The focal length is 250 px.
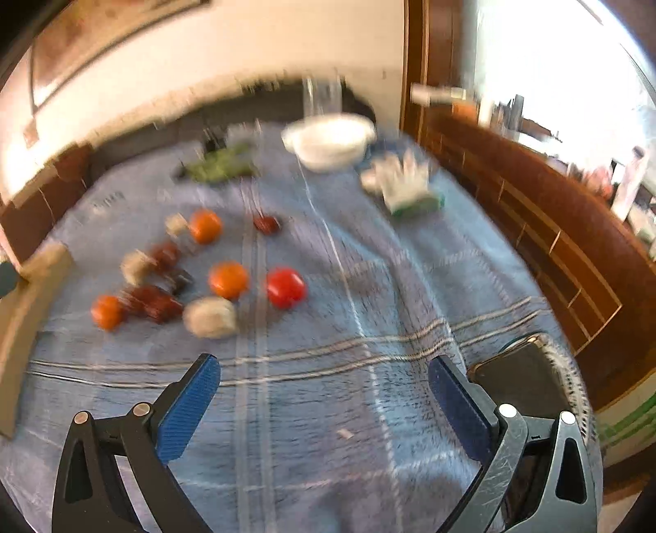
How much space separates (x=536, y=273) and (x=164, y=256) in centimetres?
64.8

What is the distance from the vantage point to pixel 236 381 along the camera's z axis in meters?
0.152

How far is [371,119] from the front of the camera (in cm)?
115.0

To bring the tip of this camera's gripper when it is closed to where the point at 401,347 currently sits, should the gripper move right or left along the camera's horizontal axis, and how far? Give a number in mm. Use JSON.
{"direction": "right", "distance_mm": 52}

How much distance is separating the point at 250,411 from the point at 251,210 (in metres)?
0.231

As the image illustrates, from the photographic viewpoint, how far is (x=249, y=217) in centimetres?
28.7

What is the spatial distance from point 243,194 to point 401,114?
50.22 inches

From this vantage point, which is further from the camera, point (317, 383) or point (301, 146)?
point (301, 146)

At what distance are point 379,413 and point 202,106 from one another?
152.8 cm

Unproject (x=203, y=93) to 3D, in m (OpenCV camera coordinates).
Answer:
(-0.731, -1.157, 1.081)

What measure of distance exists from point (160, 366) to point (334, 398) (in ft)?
0.434

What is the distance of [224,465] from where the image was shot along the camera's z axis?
0.110m

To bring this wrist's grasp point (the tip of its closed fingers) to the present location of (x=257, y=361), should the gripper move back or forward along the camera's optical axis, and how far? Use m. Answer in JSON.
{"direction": "forward", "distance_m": 0.034}

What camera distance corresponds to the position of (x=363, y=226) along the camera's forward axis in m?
0.248

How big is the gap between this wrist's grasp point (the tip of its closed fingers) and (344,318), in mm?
58

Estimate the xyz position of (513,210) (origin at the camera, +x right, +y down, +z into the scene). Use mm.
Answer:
(445, -169, 449)

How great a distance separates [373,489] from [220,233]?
0.264 metres

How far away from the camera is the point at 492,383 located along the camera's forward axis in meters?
0.132

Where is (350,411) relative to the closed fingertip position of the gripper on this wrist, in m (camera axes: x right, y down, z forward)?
(0.015, 0.040, 0.007)

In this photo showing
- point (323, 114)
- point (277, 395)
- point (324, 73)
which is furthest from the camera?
point (324, 73)

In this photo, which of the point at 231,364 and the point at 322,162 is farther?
the point at 322,162

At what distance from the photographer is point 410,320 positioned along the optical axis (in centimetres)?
17.7

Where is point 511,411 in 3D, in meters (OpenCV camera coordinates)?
(0.061, 0.042, 0.057)

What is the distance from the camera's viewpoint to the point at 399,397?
138mm

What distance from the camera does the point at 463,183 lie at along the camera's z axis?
64.2 centimetres

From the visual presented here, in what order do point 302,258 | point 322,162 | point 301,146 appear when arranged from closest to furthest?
point 302,258 → point 322,162 → point 301,146

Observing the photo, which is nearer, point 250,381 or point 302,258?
point 250,381
